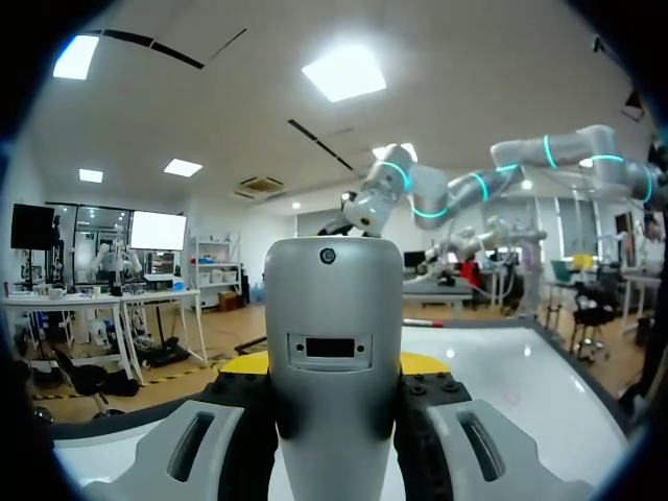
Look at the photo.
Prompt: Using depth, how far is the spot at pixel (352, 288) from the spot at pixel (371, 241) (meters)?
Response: 0.018 m

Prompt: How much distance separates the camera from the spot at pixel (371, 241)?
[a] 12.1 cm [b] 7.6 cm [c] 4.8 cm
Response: b

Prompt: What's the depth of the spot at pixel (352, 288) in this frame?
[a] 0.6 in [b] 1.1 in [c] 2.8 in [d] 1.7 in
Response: c

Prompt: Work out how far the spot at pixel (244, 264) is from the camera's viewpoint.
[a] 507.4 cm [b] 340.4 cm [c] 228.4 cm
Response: a

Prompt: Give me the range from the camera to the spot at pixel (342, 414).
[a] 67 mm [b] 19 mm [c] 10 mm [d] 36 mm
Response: a

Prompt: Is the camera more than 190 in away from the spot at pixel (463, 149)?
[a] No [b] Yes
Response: a

